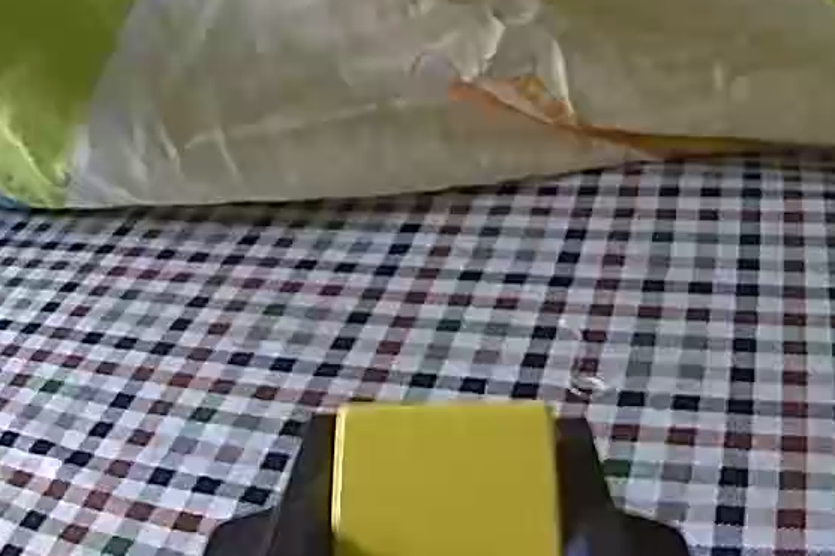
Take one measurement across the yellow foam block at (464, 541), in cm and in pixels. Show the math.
Real size: about 2.3 cm
Opposite edges: (335, 543), (558, 540)
Apparent size = sqrt((558 - 335)^2 + (543 - 540)^2) = 223 px
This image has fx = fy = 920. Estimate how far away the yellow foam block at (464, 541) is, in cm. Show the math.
Depth = focal length * real size / apparent size = 920 * 2.3 / 223 = 9.5 cm
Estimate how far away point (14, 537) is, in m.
0.209
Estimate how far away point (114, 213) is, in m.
0.348
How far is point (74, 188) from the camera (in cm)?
31.7
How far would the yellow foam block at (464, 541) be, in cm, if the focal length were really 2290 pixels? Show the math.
Depth = focal length * real size / apparent size = 2290 * 2.3 / 223 = 23.6 cm
